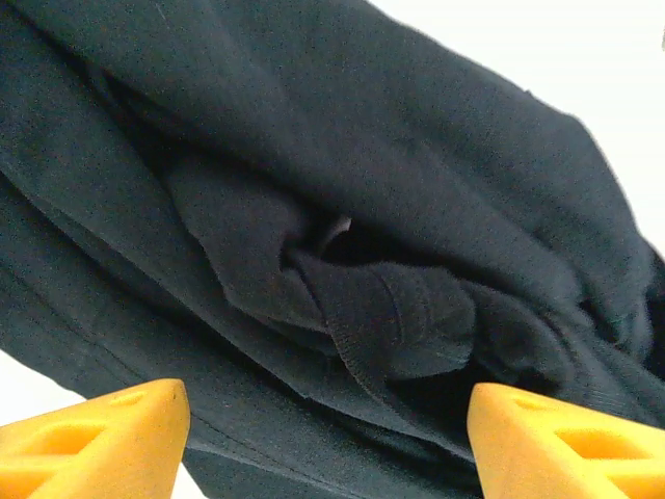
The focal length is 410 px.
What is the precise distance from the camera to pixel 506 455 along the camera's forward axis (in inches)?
3.02

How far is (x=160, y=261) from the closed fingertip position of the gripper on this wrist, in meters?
0.061

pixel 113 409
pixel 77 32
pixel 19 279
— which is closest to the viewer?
pixel 113 409

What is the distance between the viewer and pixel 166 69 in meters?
0.103

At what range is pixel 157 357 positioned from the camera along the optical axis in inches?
5.39

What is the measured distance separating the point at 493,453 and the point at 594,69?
0.979ft

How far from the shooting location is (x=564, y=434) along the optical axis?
0.232ft

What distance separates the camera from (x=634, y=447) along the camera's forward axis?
2.56 inches

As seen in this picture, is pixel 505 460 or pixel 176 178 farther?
pixel 176 178

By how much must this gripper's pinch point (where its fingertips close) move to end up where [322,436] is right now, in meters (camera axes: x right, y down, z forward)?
(-0.002, 0.029, 0.047)

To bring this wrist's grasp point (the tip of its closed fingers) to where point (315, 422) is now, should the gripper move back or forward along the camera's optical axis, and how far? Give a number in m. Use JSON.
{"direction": "forward", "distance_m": 0.047}

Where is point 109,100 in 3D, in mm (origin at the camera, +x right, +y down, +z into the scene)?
(-61, -43, 114)

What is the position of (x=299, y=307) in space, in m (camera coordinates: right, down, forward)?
(-0.006, 0.013, 0.100)

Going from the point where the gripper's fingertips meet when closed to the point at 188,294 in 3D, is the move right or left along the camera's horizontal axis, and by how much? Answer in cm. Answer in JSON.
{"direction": "left", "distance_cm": 4.1}

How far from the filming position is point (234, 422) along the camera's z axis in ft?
0.454

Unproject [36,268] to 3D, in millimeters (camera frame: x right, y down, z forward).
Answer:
(-96, 5, 134)

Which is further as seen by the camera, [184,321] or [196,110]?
[184,321]

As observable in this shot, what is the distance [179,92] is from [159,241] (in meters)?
0.041

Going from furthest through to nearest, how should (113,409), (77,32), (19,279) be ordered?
(19,279) → (77,32) → (113,409)

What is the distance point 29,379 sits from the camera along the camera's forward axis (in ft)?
0.545

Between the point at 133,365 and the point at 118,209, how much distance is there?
0.056 meters

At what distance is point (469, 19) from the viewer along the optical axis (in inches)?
9.69

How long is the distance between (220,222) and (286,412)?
0.071 metres

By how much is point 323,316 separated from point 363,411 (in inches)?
1.74

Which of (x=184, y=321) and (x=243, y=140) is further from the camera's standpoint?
(x=184, y=321)

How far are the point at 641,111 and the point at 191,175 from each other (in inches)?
12.93

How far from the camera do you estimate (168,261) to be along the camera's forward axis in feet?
0.379
